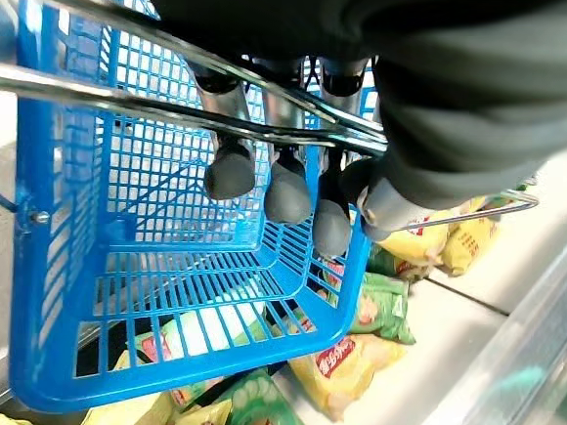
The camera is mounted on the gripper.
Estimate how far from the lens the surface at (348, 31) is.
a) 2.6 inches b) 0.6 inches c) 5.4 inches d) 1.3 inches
a

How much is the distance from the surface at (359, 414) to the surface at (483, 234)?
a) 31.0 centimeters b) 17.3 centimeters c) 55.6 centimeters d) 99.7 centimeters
c

